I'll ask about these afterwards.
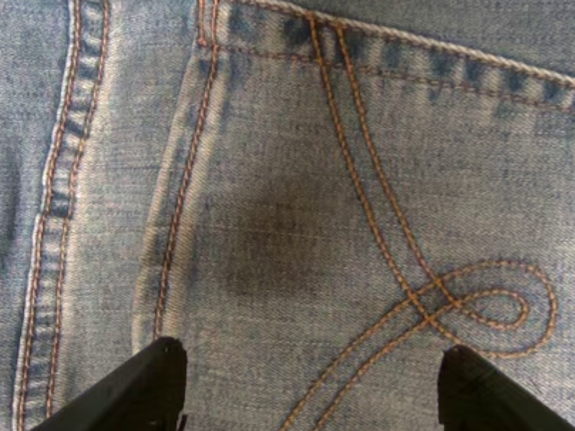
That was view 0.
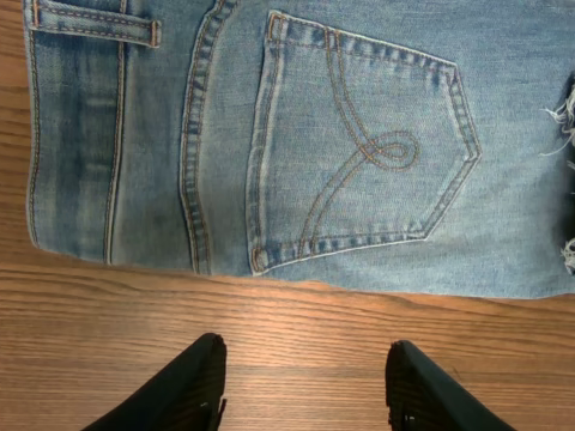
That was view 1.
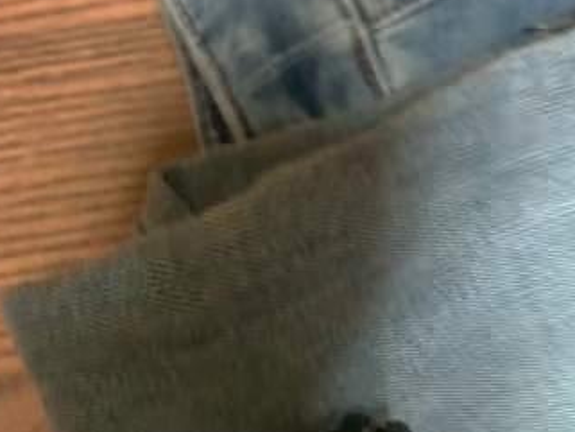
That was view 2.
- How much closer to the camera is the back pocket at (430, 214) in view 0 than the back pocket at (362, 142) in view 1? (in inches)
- 5.0 inches
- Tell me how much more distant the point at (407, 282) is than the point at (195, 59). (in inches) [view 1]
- Approximately 2.1 inches
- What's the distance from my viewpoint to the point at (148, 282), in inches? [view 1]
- Approximately 10.5 inches
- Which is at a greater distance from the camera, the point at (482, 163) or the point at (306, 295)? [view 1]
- The point at (306, 295)
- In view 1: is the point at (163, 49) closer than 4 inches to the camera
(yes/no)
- No
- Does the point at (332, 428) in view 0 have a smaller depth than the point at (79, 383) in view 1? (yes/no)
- Yes
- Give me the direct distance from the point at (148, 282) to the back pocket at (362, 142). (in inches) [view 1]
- Approximately 6.6 inches
